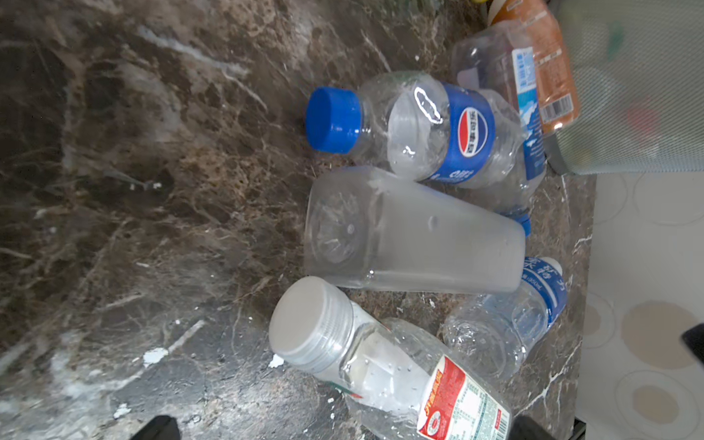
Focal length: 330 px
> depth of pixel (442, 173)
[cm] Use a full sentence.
The range from the camera to pixel (442, 173) is 20.9 cm.
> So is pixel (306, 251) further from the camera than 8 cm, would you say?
Yep.
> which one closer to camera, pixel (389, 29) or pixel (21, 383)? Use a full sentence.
Out of pixel (389, 29) and pixel (21, 383), closest to the camera is pixel (21, 383).
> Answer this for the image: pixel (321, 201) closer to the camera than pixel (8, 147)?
Nope.
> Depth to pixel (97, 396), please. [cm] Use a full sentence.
From the viewpoint of this photo, pixel (97, 396) is 12.6 cm away.
